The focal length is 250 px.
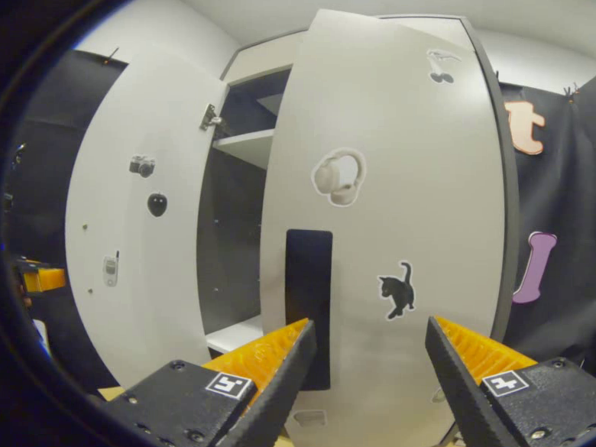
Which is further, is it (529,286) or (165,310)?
(529,286)

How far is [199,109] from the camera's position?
0.395m

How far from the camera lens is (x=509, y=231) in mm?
197

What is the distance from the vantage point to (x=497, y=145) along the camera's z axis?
20.5cm

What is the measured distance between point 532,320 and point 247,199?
1.095 meters

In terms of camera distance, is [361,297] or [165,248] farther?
[165,248]

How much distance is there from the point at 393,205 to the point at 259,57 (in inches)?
17.25

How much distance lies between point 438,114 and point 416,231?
173mm

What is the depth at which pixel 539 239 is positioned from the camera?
0.542 m

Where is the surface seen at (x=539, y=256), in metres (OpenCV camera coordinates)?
(0.845, 0.140, 0.537)

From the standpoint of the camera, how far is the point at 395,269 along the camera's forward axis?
247 millimetres

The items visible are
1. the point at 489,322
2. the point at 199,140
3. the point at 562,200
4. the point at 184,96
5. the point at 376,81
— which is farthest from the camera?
the point at 562,200

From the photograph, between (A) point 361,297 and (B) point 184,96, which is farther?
(B) point 184,96

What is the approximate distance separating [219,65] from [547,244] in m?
1.185

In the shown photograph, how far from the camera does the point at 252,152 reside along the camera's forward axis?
489 millimetres

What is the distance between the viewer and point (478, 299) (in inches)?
8.13

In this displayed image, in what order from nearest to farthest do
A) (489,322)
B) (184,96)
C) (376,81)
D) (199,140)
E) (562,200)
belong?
(489,322), (376,81), (184,96), (199,140), (562,200)

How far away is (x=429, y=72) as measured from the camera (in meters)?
0.243

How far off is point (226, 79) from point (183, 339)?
22.90 inches

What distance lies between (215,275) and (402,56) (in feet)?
1.867

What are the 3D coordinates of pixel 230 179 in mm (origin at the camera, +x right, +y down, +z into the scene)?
(-154, -108, 520)

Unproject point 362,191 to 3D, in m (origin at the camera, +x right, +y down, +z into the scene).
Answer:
(0.072, -0.042, 0.266)

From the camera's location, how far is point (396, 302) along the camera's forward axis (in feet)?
0.798
